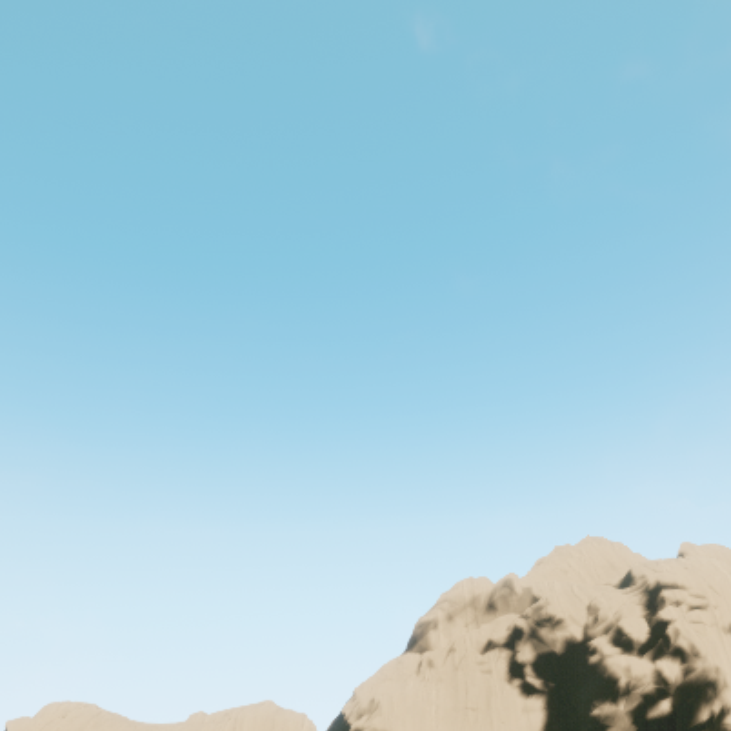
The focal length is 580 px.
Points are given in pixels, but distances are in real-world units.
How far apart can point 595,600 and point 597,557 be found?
19.4 metres

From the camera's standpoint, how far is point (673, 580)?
53495mm

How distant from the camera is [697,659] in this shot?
47378 millimetres

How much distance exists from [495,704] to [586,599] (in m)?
14.1

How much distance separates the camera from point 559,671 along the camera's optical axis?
5566cm

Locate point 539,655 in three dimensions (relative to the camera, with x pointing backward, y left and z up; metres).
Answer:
(-56.89, -17.11, -29.33)

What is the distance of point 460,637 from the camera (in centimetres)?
6244

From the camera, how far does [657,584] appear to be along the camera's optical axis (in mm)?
54916

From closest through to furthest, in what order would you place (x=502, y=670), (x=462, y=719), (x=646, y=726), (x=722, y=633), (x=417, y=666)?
(x=646, y=726) → (x=722, y=633) → (x=462, y=719) → (x=502, y=670) → (x=417, y=666)

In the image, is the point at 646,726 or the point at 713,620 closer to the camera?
the point at 646,726

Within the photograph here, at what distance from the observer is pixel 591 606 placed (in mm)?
58162

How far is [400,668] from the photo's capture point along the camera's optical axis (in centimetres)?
6219

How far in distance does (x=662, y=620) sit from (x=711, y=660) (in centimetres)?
476

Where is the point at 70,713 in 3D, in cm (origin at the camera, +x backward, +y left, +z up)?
(-5021, 2638, -3159)

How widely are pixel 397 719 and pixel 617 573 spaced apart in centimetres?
3268

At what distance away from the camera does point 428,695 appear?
55757 millimetres

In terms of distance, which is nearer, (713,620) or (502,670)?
(713,620)

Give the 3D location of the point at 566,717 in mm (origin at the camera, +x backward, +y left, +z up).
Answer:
(-51700, -18058, -32310)

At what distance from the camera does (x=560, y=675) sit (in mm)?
55408

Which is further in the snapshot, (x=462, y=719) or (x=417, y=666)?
(x=417, y=666)

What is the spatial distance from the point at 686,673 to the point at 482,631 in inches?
824

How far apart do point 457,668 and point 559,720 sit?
11.0 meters

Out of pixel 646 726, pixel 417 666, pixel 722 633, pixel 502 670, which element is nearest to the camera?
pixel 646 726
